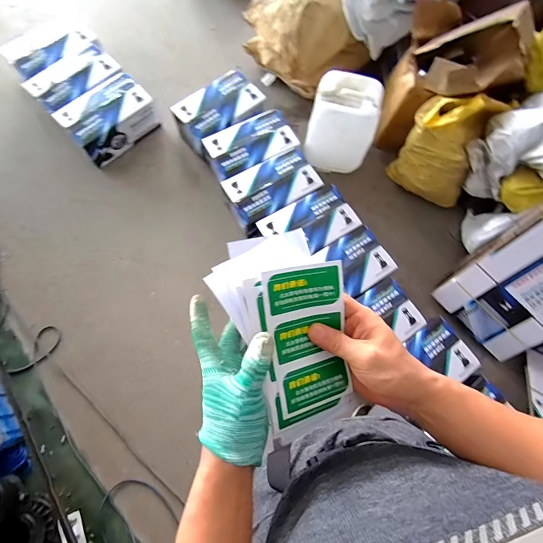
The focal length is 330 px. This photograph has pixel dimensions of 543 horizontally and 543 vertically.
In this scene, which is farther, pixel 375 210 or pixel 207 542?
pixel 375 210

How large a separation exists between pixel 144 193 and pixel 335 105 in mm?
979

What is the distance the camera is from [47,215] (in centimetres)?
152.9

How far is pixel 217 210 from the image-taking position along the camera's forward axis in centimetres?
156.9

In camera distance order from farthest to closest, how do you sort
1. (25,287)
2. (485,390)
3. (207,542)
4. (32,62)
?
(32,62)
(25,287)
(485,390)
(207,542)

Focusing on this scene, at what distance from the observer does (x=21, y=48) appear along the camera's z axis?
1.654 meters

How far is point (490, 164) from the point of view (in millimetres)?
1274

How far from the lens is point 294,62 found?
1.545m

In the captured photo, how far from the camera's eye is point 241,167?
4.725 feet

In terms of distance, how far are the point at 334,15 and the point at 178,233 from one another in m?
1.177

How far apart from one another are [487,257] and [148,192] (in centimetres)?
153.3

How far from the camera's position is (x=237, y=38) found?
6.096 ft

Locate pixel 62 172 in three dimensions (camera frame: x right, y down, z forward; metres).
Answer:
(-1.028, -0.488, 1.620)

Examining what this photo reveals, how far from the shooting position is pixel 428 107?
129.4 cm

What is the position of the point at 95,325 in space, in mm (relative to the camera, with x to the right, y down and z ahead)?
(-747, 231, 1395)

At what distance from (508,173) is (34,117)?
2187 mm

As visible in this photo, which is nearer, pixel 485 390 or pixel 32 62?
pixel 485 390

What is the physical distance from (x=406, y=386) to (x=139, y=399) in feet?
4.117

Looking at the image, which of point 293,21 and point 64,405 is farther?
point 293,21

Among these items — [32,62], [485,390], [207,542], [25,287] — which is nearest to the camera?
[207,542]

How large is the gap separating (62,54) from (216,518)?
2066 mm

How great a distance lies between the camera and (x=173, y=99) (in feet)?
5.632

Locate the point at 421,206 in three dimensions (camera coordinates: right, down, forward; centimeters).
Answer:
(70.2, -30.6, 154.4)
